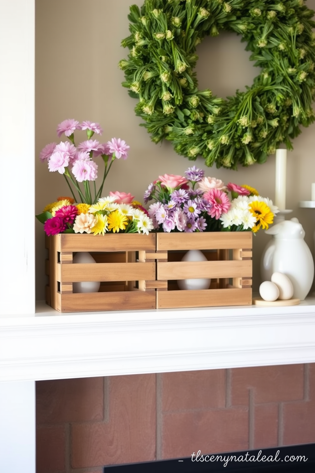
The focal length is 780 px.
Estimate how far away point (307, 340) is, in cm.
176.1
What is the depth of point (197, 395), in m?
1.969
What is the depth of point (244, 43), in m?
1.986
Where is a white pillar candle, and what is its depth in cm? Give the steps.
Pixel: (280, 178)
Edge pixels: (280, 209), (281, 149)
Size in pixels = √((281 − 280)² + (209 − 149)²) = 60 px
Actual size ≈ 14.9 cm
Distance from the camera = focal length × actual size / size in pixels = 780 × 14.9 / 60 = 193.7 cm
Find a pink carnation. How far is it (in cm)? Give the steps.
Pixel: (217, 203)
Edge pixels: (213, 188), (219, 218)
Size in pixels = √((219 − 213)² + (218 − 188)²) = 31 px
Actual size ≈ 6.7 cm
Distance from the camera = focal length × actual size / size in pixels = 780 × 6.7 / 31 = 168.6 cm
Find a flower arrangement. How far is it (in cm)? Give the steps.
Pixel: (206, 205)
Edge pixels: (143, 198), (277, 212)
Size in pixels = √((277 − 143)² + (212 − 198)²) = 135 px
Actual size ≈ 30.2 cm
Distance from the camera = focal length × actual size / size in pixels = 780 × 30.2 / 135 = 174.5 cm
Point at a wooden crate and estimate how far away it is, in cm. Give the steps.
Pixel: (103, 271)
Edge pixels: (46, 273), (155, 271)
Size in pixels = √((155 − 46)² + (273 − 271)²) = 109 px
Actual size ≈ 23.5 cm
Distance from the camera = focal length × actual size / size in pixels = 780 × 23.5 / 109 = 168.2 cm
